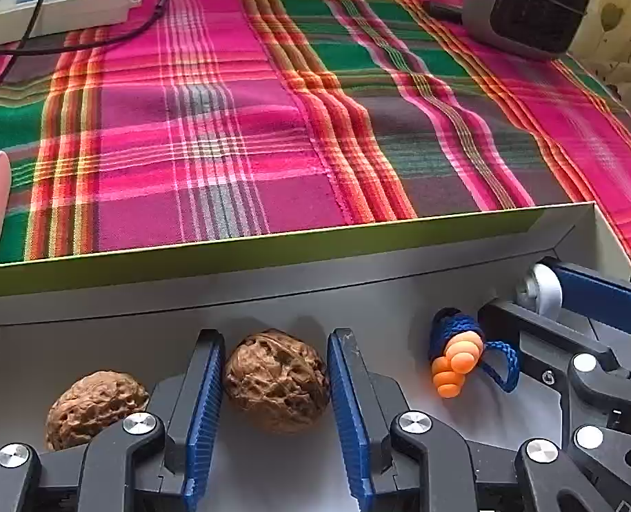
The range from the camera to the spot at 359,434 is eight centimetres.
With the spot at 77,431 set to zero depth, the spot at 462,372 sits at four centimetres.
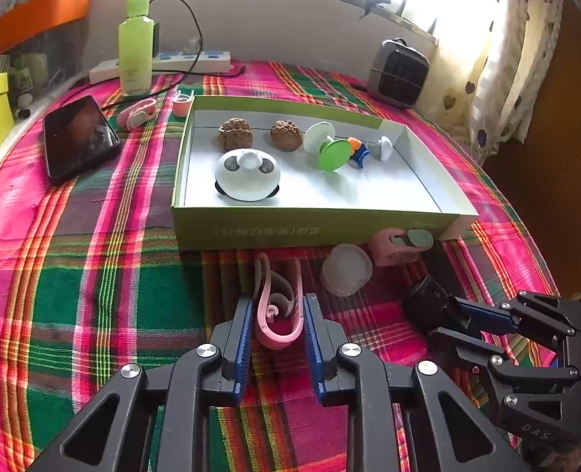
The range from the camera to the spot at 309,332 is nine centimetres.
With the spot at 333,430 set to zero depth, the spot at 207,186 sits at seven centimetres.
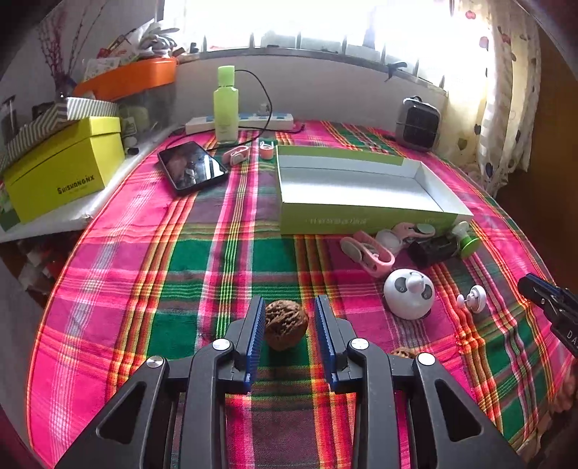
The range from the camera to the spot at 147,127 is forty-one centimetres.
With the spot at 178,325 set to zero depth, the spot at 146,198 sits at eleven centimetres.
